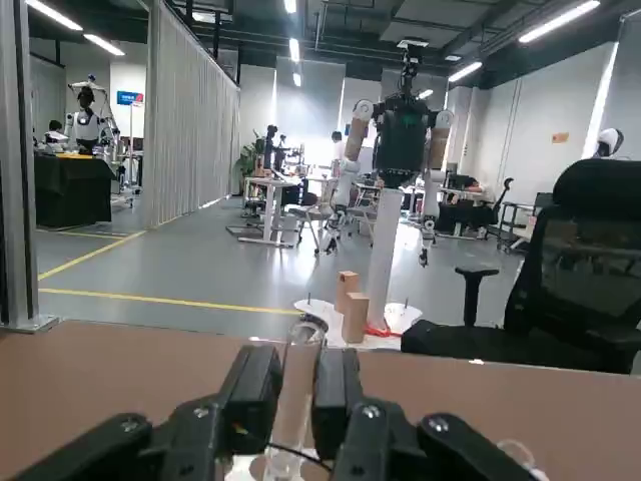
Input: I want to know how far the surface at (424, 31) is from the surface at (36, 186).
a. 13.12 meters b. 6.00 meters c. 2.75 meters
Output: b
Input: What's the spatial distance between the surface at (337, 221) and the surface at (89, 272)?
a. 2.07 meters b. 1.05 meters
Output: a
Input: I'd like to know the distance between the surface at (468, 188) and the surface at (134, 66).
a. 1.26 meters b. 2.11 meters c. 3.55 meters d. 5.95 meters
Output: d
